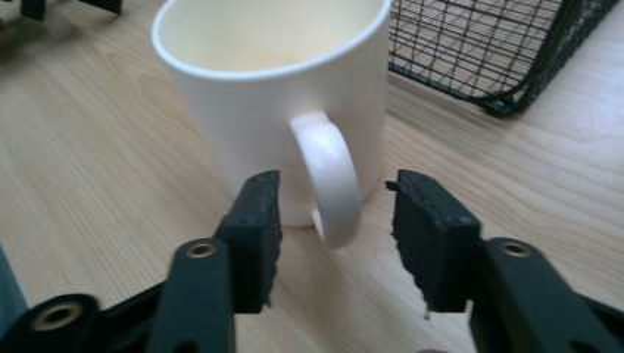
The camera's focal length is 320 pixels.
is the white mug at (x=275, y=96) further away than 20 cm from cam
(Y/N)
N
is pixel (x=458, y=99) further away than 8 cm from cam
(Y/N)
Y
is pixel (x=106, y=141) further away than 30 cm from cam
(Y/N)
N
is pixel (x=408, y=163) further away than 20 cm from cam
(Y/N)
N
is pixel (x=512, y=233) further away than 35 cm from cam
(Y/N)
N
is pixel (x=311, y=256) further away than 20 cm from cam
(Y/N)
N
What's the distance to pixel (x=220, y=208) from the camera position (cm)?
17.1
